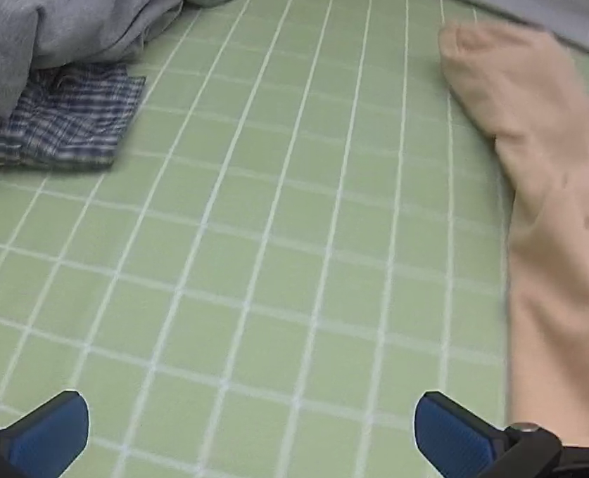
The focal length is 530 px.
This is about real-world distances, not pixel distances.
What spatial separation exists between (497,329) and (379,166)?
0.137m

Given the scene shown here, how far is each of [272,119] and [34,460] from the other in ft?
1.033

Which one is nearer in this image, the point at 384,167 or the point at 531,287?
the point at 531,287

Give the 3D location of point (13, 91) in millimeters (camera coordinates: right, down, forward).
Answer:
(-178, -98, 293)

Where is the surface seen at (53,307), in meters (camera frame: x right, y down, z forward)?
(-0.136, 0.038, 0.274)

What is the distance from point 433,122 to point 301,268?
0.177m

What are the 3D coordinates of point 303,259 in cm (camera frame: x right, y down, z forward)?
(0.5, 1.2, 31.1)

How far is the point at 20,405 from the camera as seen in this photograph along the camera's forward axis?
239mm

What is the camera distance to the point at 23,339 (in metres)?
0.260

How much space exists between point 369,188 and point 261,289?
0.351ft

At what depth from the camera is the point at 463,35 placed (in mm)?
397

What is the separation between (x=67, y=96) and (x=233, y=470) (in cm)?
29.2

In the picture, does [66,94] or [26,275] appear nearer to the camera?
[26,275]

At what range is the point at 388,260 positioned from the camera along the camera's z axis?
1.038 ft

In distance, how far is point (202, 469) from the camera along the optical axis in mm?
235

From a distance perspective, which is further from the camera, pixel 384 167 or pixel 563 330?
pixel 384 167

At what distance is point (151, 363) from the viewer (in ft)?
0.862

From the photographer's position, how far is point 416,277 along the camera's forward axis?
31.2 centimetres

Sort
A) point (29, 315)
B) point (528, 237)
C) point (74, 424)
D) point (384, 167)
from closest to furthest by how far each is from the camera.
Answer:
1. point (74, 424)
2. point (29, 315)
3. point (528, 237)
4. point (384, 167)

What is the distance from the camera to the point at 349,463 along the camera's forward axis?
245 millimetres

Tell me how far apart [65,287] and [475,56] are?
0.344 metres

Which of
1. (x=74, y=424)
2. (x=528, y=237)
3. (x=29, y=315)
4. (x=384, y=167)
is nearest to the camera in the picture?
(x=74, y=424)

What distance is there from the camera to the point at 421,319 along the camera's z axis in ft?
0.971
